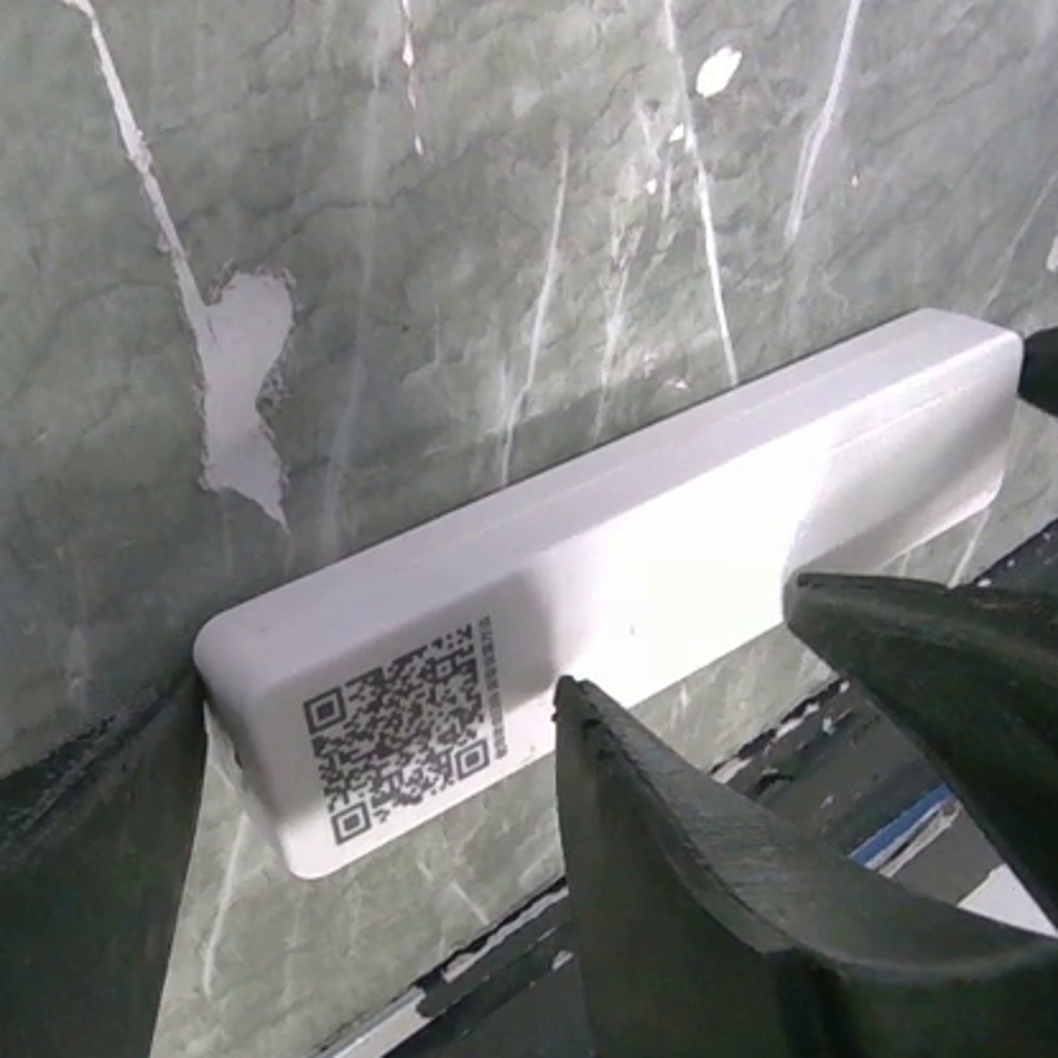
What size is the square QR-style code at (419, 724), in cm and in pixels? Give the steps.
Physical size ~ 2.7 cm
Edge pixels: (320, 774), (498, 685)
Size in the image = sqrt((498 - 320)**2 + (774 - 685)**2) = 199 px
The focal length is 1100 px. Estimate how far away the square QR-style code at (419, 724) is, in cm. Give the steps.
Distance from the camera = focal length * physical size / size in the image = 1100 * 2.7 / 199 = 14.9 cm
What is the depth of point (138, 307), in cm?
12.7
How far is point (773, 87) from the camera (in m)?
0.163
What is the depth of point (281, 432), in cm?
14.3
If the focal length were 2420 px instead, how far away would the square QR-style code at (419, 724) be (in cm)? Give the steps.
Distance from the camera = focal length * physical size / size in the image = 2420 * 2.7 / 199 = 32.8 cm
